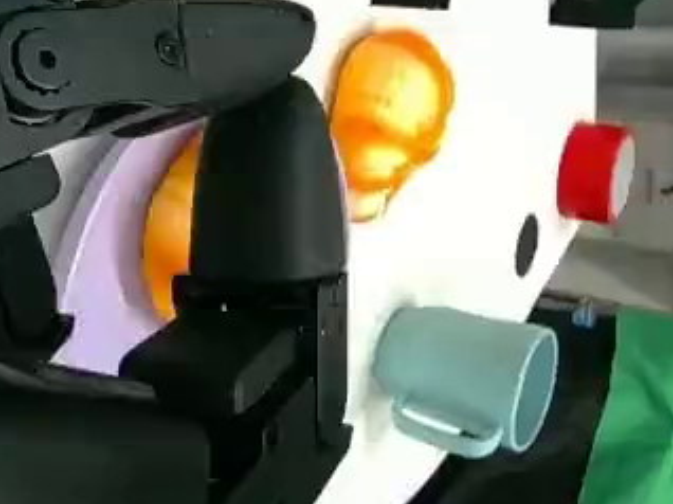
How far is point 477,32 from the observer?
596mm

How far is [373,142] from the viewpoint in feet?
1.435

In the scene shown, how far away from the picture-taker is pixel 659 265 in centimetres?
231.1

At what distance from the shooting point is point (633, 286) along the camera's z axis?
2.372 metres

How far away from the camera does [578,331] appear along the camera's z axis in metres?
1.268

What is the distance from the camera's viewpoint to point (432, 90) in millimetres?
451

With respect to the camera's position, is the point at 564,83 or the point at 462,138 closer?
the point at 462,138

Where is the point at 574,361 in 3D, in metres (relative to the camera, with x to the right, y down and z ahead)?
(0.328, 0.153, 1.217)

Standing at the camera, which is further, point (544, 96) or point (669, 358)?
point (669, 358)

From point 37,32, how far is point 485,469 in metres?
1.046

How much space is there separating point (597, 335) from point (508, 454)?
27.8 centimetres

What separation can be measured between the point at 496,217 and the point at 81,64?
626mm

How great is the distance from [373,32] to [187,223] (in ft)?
0.659

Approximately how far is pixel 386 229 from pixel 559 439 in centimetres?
68.1

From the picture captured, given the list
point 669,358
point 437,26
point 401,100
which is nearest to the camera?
point 401,100

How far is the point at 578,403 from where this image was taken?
115.3cm

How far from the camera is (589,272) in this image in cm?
241.7

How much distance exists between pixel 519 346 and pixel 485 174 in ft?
0.624

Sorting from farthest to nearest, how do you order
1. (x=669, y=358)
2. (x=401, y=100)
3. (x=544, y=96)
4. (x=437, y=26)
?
1. (x=669, y=358)
2. (x=544, y=96)
3. (x=437, y=26)
4. (x=401, y=100)

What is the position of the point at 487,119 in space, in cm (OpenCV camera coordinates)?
(11.0, -9.9, 63.9)

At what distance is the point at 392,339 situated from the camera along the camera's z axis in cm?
53.5

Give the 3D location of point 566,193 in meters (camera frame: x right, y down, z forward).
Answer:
(0.217, -0.056, 0.832)

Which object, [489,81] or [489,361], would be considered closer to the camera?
[489,361]
